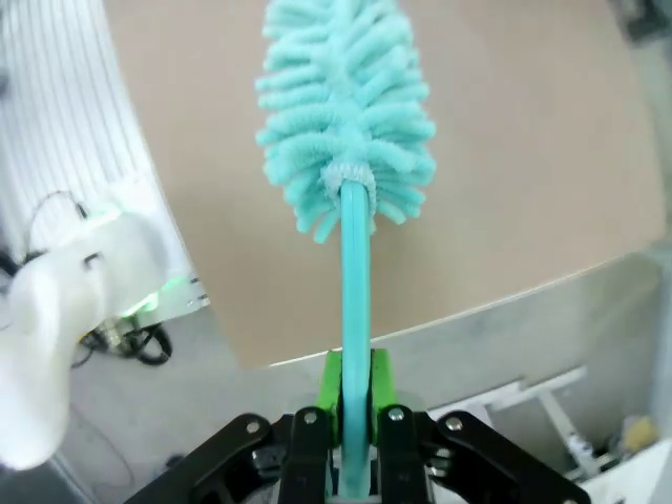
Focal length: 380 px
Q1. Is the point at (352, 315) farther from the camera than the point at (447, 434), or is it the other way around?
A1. point at (352, 315)

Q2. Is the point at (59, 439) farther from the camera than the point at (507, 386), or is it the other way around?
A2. point at (507, 386)

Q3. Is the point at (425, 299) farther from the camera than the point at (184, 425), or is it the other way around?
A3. point at (184, 425)

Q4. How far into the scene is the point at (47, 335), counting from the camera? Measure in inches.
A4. 11.5

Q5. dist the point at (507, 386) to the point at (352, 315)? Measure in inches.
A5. 62.7

